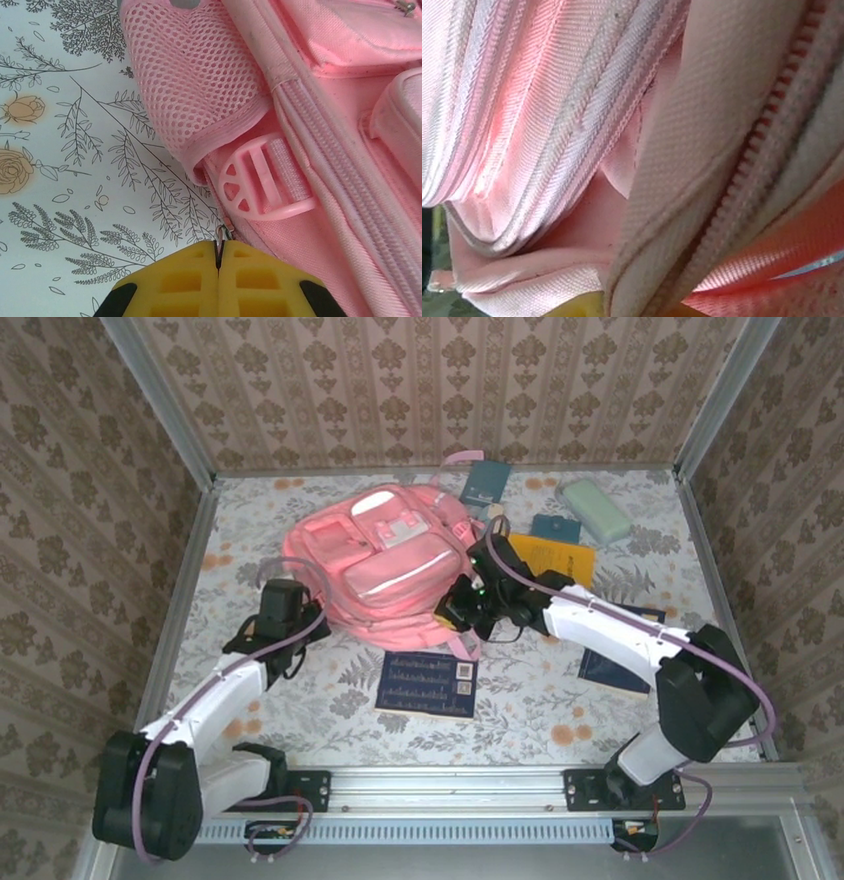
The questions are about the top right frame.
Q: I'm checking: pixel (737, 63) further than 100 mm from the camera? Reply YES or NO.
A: NO
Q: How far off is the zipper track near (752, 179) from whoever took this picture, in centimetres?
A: 6.5
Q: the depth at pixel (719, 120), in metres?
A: 0.063
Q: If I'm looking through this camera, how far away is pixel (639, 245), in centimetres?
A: 6.9
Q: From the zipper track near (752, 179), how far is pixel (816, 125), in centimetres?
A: 1.1
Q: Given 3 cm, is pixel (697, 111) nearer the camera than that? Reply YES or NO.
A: NO
